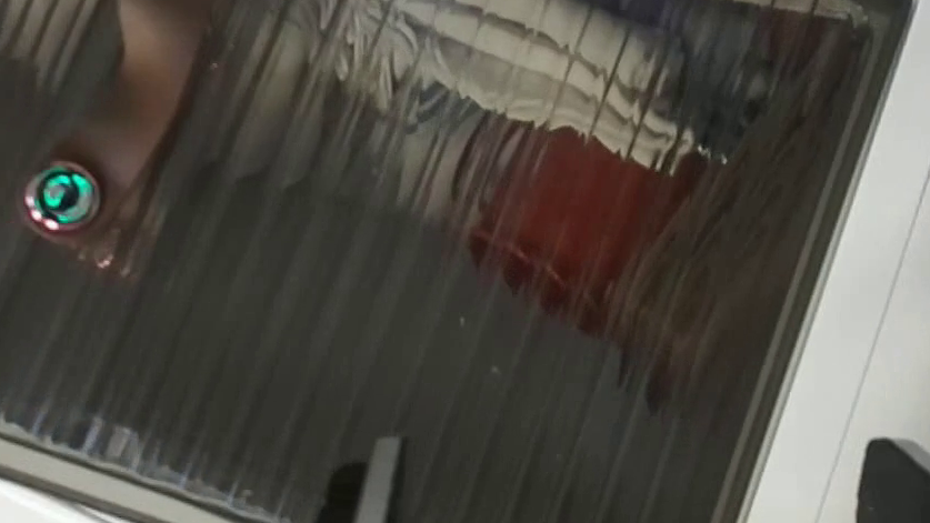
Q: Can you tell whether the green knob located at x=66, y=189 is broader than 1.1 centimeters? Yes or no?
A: yes
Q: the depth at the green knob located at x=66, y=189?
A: approximately 27.9 centimeters
